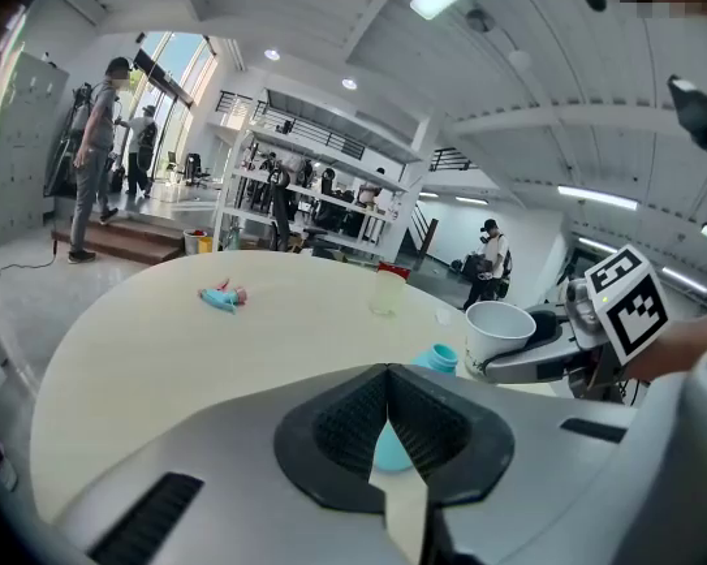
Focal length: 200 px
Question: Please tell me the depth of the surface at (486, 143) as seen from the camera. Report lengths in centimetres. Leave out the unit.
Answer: 237.0

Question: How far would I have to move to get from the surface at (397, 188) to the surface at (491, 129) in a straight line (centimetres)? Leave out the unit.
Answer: 159.3

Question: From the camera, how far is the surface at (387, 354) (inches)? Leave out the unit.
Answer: 14.0

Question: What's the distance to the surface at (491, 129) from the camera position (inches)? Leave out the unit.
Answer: 69.5

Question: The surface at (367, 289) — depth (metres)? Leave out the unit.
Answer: 0.646

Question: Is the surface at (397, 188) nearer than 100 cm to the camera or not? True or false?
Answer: false

